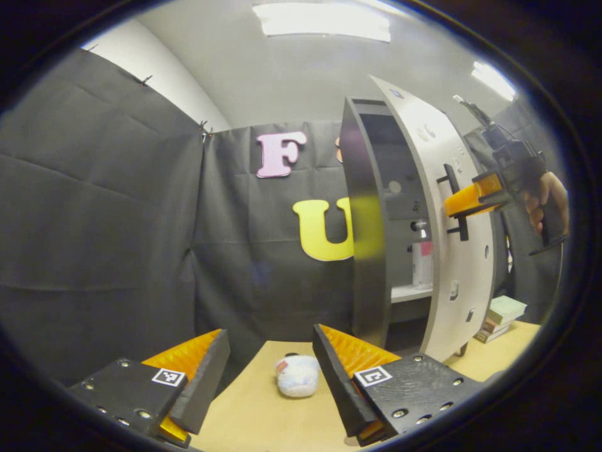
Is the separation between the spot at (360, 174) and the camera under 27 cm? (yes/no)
No

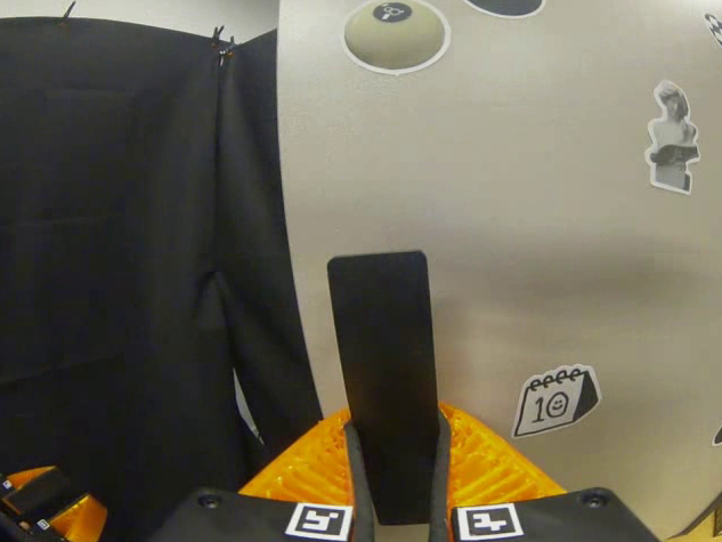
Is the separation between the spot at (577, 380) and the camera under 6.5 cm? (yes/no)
No

